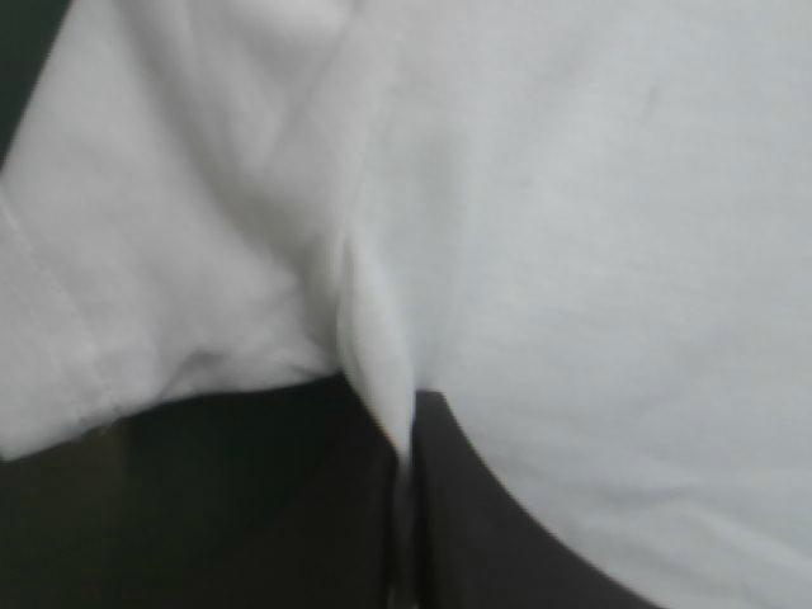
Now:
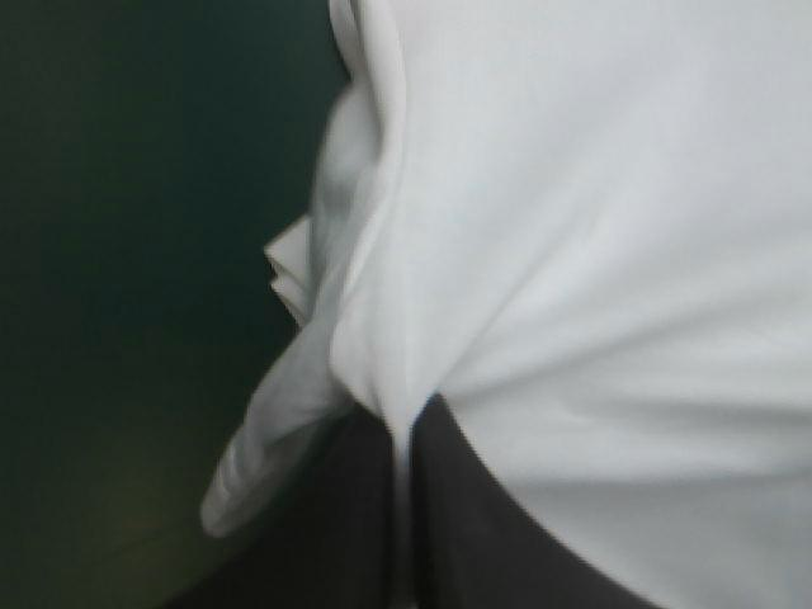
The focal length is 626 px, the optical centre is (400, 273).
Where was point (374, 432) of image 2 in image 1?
on the gripper
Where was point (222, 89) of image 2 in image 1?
out of view
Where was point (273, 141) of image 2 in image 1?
out of view
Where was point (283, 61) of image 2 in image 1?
out of view
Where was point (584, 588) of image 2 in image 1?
on the gripper
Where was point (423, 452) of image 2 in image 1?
on the gripper
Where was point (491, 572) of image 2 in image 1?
on the gripper
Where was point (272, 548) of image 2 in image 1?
on the gripper
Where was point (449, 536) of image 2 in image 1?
on the gripper
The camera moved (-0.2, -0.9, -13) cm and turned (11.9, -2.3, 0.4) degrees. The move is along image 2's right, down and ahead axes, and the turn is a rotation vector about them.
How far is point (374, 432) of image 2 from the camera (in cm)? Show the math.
Same point in image 1: it moves with the camera, so can't triangulate
Depth by eye ≈ 9.9 cm
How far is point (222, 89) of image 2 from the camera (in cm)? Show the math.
Same point in image 1: out of view, so can't triangulate
Depth by eye ≈ 24.9 cm
